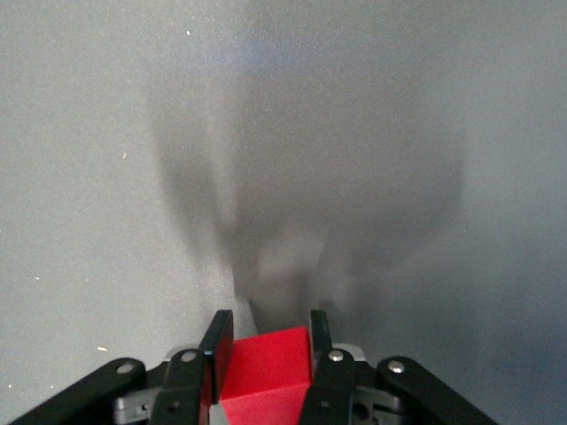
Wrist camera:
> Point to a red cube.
x=266, y=364
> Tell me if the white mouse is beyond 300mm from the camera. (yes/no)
No white mouse in this image.
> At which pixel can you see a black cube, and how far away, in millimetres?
Not in this picture.
